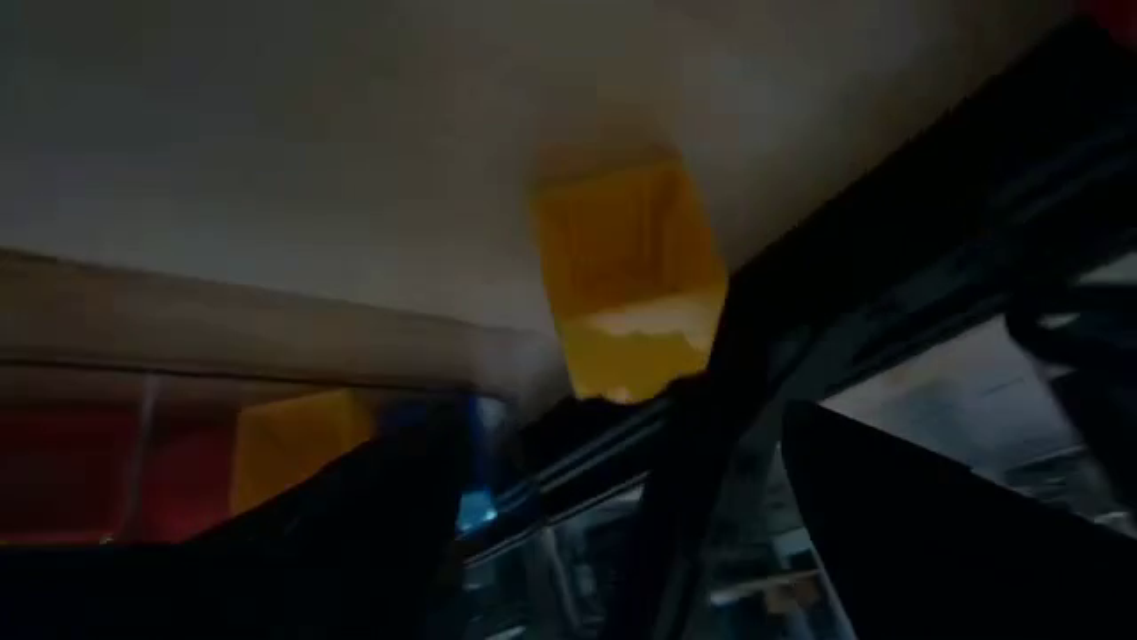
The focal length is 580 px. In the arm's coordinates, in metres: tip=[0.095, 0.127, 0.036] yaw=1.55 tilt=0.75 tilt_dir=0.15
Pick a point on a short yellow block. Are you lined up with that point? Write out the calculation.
Short yellow block: at (631, 267)
Going straight down, the gripper lands at: (616, 358)
Gap right in the picture ≈ 0.004 m
Gap up in the picture ≈ 0.016 m
Picture right, in the arm's axes = (cos(yaw), sin(yaw)) = (cos(1.55), sin(1.55)) = (0.021, 1.000)
Picture up, in the arm's axes = (-sin(yaw), cos(yaw)) = (-1.000, 0.021)
Move = gap right × picture right + gap up × picture up = 0.004 × (0.021, 1.000) + 0.016 × (-1.000, 0.021) = (-0.016, 0.004) m
Target = tip + move = (0.095, 0.127) + (-0.016, 0.004) = (0.079, 0.131) m
Length of the move = √((-0.016)² + 0.004²) = 0.016 m
Lined up (within 0.02 m)? 0.016 < 0.02, so yes
